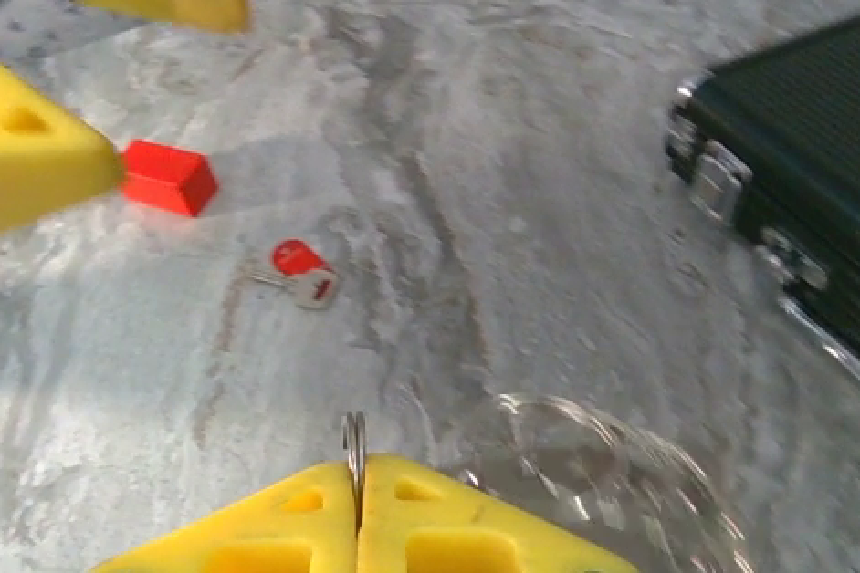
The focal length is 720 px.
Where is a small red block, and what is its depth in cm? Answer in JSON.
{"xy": [170, 179], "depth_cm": 43.3}
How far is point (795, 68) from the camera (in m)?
0.348
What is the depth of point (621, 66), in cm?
47.7
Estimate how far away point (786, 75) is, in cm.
34.6
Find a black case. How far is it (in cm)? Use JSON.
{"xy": [798, 143], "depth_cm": 31.4}
